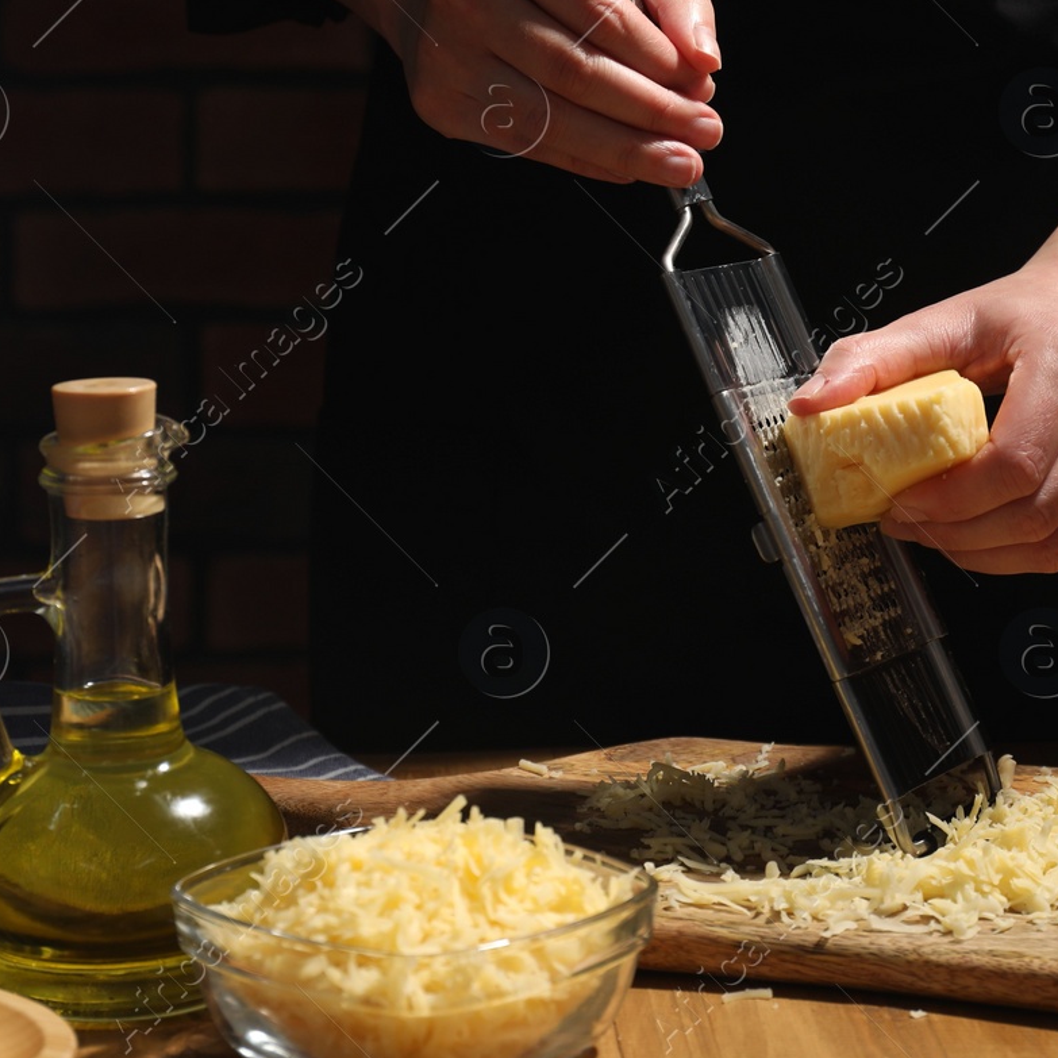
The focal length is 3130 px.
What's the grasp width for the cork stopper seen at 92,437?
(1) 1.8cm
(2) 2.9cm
(2)
